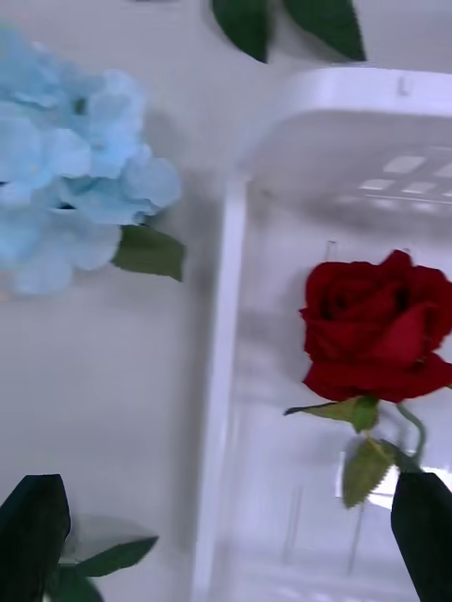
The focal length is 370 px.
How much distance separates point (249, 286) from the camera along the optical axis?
0.258m

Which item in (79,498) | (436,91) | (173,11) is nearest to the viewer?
(436,91)

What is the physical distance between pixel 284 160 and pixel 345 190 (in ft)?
0.182

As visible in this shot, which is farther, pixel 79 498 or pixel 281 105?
pixel 79 498

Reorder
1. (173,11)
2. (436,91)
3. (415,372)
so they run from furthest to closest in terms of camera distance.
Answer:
(173,11)
(415,372)
(436,91)

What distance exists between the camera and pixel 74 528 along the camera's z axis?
12.05 inches

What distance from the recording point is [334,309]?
22.3 centimetres

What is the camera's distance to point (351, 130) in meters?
0.145

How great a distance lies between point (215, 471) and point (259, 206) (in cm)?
17.9

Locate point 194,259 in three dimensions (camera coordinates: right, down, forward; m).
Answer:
(-0.019, -0.030, 0.262)

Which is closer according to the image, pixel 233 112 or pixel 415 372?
pixel 415 372

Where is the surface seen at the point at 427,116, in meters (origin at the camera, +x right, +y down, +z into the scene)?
(0.072, -0.065, 0.128)

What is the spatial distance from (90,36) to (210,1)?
3.21 inches

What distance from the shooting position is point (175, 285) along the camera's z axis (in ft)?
0.872

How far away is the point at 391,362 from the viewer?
0.194 metres

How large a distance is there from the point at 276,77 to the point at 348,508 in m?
0.308

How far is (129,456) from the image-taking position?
29.2 centimetres

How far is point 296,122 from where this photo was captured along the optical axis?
0.484ft

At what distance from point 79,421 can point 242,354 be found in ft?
0.462

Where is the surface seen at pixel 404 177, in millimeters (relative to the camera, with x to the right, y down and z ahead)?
(99, -67, 198)

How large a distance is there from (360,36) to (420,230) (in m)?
0.127

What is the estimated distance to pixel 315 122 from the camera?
0.144 m

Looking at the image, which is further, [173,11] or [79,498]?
[79,498]
